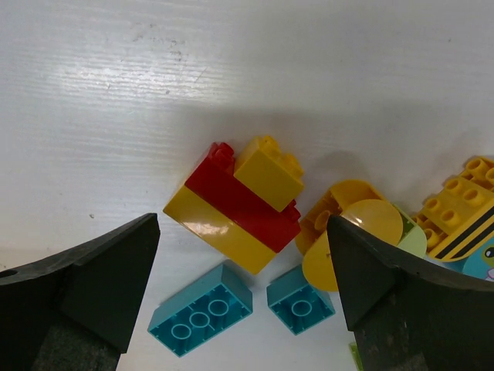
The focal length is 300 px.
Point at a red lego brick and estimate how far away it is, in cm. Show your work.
Position in the image: (211, 181)
Endpoints: (202, 161), (297, 233)
Size in pixels = √((297 − 202)² + (233 − 161)²) = 119 px
Actual size ≈ 6.4 cm
Depth = focal length × actual size / size in pixels = 300 × 6.4 / 119 = 16.1 cm
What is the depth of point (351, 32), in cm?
15.6
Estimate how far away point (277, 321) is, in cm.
22.4
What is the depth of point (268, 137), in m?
0.17
